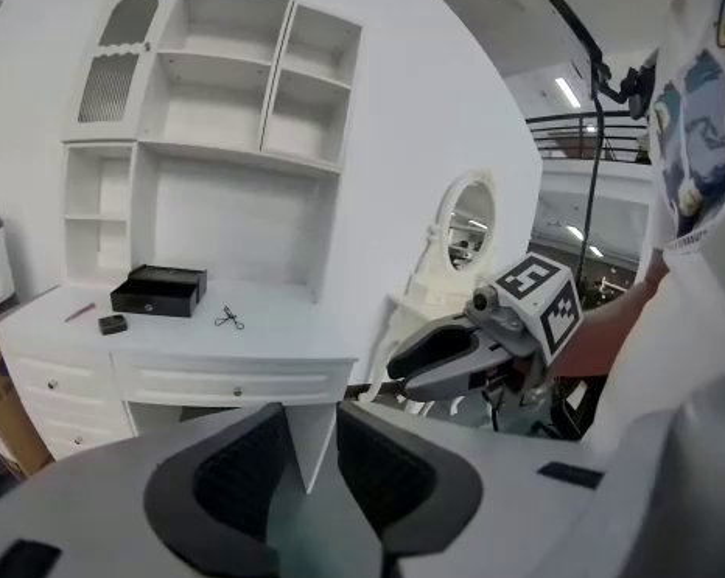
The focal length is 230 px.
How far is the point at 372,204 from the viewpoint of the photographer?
111.6cm

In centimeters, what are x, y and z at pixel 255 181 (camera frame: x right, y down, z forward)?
(-43.1, -45.9, 86.0)

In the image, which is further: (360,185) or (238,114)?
(360,185)

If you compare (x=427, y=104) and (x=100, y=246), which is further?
(x=427, y=104)

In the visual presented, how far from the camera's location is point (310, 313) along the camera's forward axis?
2.633 feet

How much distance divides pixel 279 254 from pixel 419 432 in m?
1.029

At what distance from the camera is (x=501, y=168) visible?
1.471 metres

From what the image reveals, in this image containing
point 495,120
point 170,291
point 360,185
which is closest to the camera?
point 170,291

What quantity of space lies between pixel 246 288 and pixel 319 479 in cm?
95.3

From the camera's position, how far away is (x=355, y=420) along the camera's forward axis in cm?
8.5

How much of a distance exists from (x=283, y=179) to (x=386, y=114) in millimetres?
599

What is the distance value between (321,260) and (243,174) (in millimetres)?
489

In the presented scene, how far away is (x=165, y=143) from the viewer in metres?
0.497

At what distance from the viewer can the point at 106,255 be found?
0.623 metres

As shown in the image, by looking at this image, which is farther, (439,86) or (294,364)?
(439,86)

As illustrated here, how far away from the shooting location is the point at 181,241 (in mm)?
783

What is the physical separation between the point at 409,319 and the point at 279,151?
96.0 cm

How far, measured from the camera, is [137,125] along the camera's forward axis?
41.5cm

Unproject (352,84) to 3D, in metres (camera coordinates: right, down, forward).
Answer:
(-0.006, -0.729, 0.687)

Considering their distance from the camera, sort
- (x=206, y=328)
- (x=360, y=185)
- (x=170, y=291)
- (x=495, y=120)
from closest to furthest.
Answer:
(x=206, y=328) → (x=170, y=291) → (x=360, y=185) → (x=495, y=120)

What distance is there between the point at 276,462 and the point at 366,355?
1.380 metres

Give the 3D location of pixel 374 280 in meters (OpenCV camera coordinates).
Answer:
(0.063, -0.046, 1.270)

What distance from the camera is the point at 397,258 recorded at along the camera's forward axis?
1300mm
